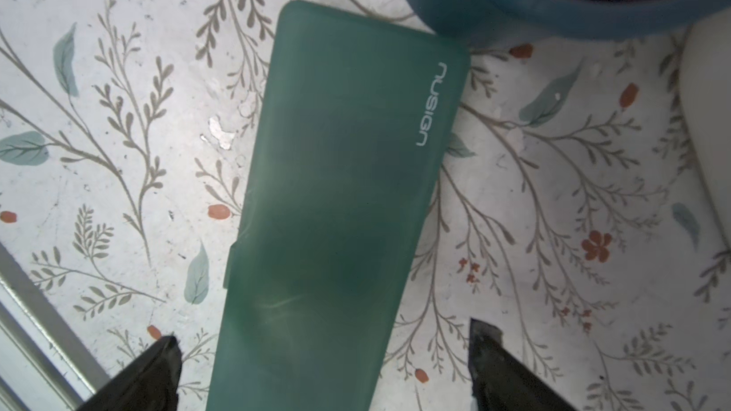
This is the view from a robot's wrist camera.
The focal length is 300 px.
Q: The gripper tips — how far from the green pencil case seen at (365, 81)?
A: approx. 8.6cm
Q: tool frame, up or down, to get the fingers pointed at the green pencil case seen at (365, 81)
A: up
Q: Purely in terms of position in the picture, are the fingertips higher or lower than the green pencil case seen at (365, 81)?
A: lower
